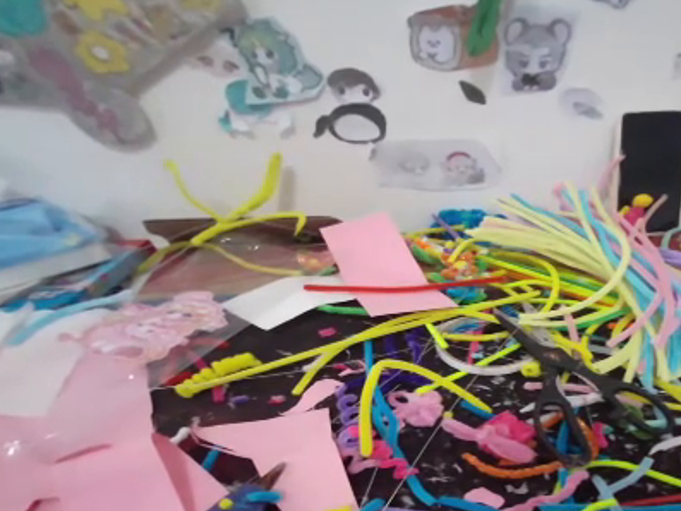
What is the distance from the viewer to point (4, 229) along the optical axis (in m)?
0.60

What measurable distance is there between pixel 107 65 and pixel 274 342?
34.9 centimetres

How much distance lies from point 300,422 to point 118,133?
0.44 metres

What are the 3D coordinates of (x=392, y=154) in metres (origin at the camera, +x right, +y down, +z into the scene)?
(0.060, -0.137, 0.640)

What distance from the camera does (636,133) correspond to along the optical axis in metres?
0.58

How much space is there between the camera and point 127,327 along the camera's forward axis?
1.572ft

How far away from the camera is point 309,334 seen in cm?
46.9

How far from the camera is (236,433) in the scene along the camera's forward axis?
363mm

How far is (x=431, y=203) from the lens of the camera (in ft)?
2.19

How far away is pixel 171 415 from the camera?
16.26 inches

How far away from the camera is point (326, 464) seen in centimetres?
32.0

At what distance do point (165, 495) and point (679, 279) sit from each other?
0.40 metres

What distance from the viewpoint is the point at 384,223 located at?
23.20 inches

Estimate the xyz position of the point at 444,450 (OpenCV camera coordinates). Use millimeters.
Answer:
(64, 167, 329)

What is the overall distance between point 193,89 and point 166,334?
316mm

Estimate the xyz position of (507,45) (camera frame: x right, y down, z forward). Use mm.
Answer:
(159, -249, 563)
